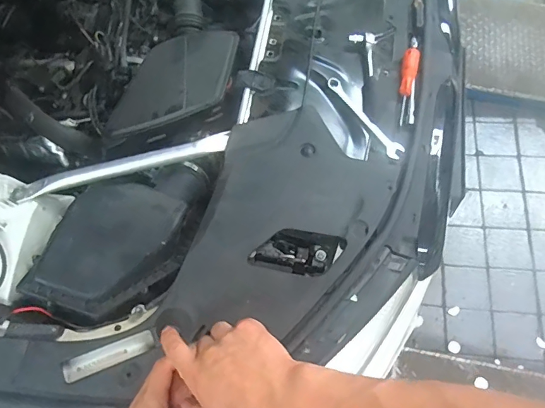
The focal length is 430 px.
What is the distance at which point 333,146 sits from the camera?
0.79 metres

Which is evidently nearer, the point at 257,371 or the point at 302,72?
the point at 257,371

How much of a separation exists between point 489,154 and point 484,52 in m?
0.42

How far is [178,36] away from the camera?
896mm

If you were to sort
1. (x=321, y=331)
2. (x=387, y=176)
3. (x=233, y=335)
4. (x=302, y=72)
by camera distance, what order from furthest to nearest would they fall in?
(x=302, y=72) → (x=387, y=176) → (x=321, y=331) → (x=233, y=335)

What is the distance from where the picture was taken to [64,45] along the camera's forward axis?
899mm

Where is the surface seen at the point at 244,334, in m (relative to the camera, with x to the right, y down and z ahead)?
(-0.027, 0.126, 0.419)

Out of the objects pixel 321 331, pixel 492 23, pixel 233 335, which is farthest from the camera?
pixel 492 23

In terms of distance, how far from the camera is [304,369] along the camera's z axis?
0.38m

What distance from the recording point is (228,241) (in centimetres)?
73.9

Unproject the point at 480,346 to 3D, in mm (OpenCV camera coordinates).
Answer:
(708, 485, 1500)

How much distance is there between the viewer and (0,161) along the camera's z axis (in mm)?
1024

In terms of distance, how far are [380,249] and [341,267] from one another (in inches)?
3.08

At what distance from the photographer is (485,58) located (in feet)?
5.83

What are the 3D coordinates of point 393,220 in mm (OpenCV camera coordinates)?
(211, 29, 766)

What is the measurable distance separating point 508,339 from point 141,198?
135.6cm

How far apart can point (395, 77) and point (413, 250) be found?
351 millimetres

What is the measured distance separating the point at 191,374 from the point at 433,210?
0.55 m

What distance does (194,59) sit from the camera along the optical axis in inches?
34.58

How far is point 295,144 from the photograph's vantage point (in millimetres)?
792

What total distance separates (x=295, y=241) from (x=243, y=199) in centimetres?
11.7

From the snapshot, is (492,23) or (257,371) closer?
(257,371)

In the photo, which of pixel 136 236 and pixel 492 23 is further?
pixel 492 23
